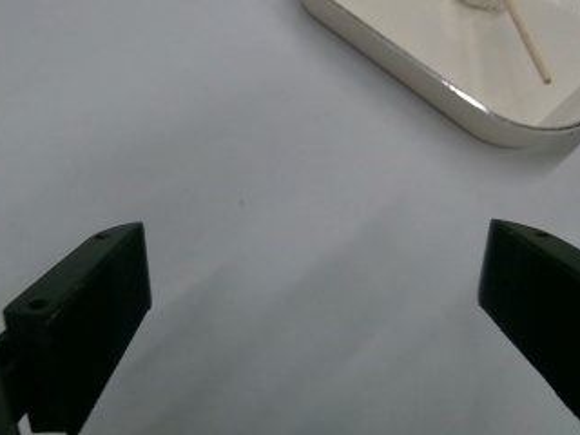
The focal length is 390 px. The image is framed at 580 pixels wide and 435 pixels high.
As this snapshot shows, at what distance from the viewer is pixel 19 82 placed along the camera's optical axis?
159 mm

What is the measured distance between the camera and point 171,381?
11.1cm

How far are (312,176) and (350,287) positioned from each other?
0.145 ft

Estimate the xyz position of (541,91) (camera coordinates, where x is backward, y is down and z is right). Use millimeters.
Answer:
(-178, -56, 111)

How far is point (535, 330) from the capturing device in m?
0.080

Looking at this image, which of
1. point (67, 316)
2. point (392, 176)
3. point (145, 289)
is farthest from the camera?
point (392, 176)

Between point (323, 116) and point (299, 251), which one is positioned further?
point (323, 116)

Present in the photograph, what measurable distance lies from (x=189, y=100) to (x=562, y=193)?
0.152 metres

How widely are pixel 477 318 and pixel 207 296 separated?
0.285 feet

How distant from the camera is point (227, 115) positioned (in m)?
0.160

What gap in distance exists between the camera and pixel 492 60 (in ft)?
0.607

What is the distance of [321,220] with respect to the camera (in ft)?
0.461

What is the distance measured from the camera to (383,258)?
0.136 meters

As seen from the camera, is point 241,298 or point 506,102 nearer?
point 241,298

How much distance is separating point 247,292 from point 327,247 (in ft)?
0.103

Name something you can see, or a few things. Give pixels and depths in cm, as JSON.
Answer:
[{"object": "skewer", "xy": [528, 46], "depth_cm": 19.2}]

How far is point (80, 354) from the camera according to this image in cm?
6.5

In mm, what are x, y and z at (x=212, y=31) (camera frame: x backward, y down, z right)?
(-183, -87, -36)
